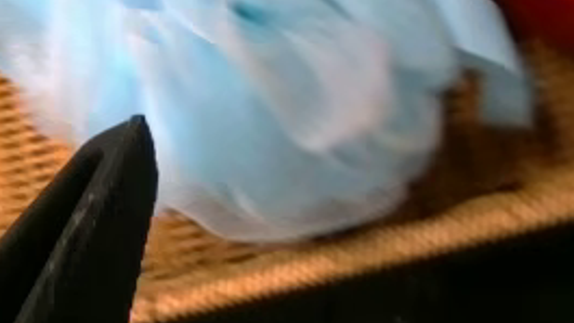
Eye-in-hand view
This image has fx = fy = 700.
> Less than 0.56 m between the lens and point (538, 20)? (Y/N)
Y
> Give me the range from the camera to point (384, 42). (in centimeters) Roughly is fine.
About 19 cm from the camera.
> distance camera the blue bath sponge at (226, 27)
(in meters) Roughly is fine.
Approximately 0.18 m.
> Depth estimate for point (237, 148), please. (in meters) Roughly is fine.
Looks like 0.18 m.
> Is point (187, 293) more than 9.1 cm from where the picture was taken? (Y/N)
Y
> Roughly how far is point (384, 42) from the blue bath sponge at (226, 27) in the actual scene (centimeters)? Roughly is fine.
Somewhere around 4 cm.
